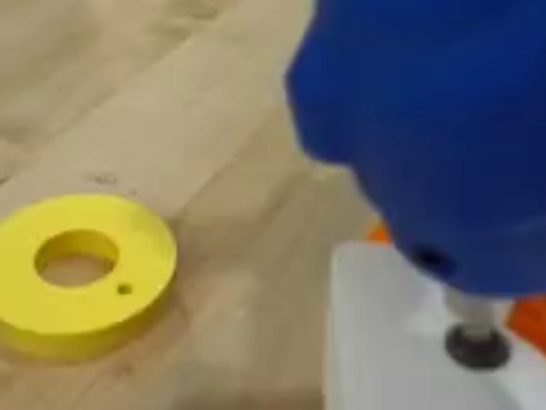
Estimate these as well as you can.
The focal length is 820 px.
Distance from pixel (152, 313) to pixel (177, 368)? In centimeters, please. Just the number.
2.8

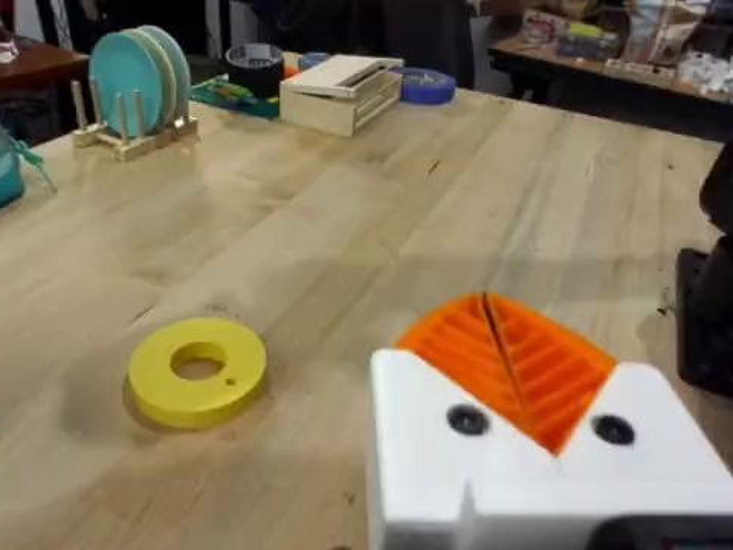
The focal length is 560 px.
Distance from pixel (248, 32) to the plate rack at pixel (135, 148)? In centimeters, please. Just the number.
192.2

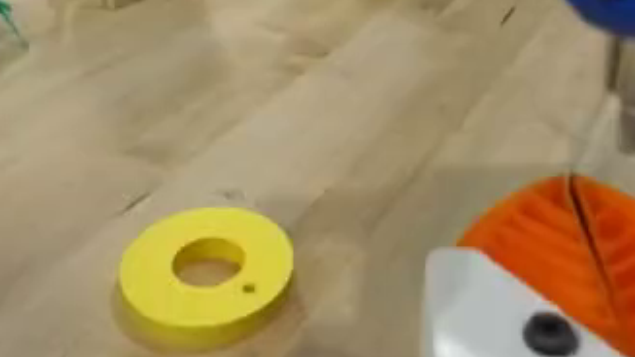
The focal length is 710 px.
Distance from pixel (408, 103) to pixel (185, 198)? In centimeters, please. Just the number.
18.7

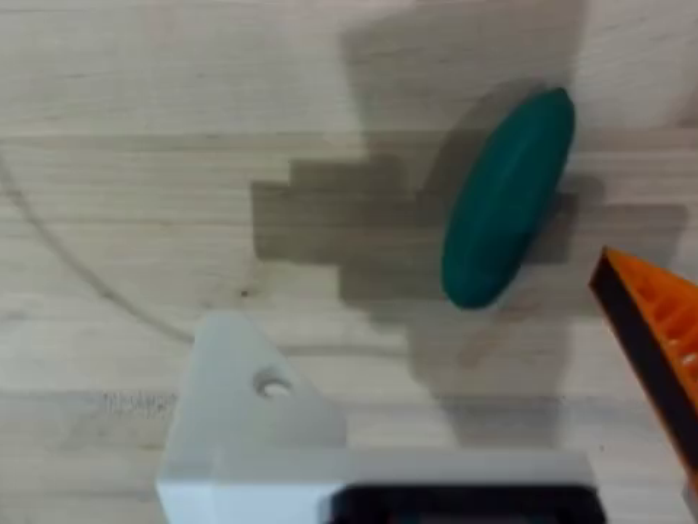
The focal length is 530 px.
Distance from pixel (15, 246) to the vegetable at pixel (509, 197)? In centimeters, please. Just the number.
21.5

